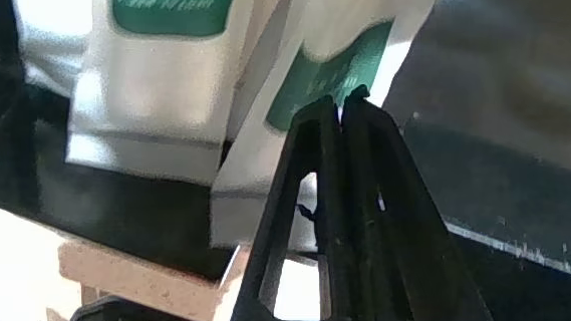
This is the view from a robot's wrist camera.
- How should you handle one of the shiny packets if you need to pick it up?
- Pinch it gently by an edge and lift slowly so you don't crush or tear it.
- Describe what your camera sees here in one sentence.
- A black gripper reaches in from the bottom toward pale, shiny packets with green labels lying on a dark surface.
- How far would I have to move to get from the spot at pixel (60, 226) to the point at (166, 42) in a straight line?
- around 2.5 in
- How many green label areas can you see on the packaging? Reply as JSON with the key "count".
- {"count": 2}
- What's the camera's distance to the point at (166, 42)?
- around 5.7 in
- In terms of depth, which comes first from the camera: the spot at pixel (483, 5) or the spot at pixel (8, 105)?
- the spot at pixel (483, 5)
